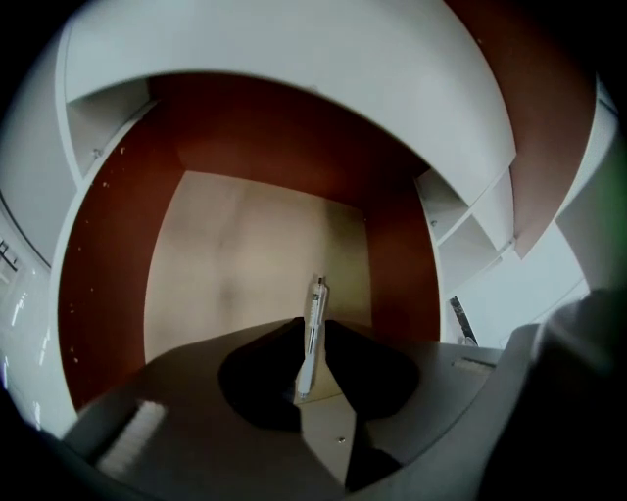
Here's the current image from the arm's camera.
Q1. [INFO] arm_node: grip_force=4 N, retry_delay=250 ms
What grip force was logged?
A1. The logged grip force was 4 N.

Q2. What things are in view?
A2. White pen, open drawer or box, gripper, white cabinet panels

Q3. What's the camera depth reading for point column 196, row 148?
A3. 12.6 cm

Q4. In this image, which is closer: point column 432, row 296 or point column 198, row 189?
A4. point column 432, row 296

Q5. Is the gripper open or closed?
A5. Mostly closed, with a narrow gap

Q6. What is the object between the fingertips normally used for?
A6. It is normally used for writing.

Q7. The white pen at column 315, row 324 is less than 20 cm from camera, true? Return a boolean.
A7. true

Q8. In this photo, does point column 289, row 263 lie less than 8 cm from the point the shot was taken from? Return a boolean.
A8. false

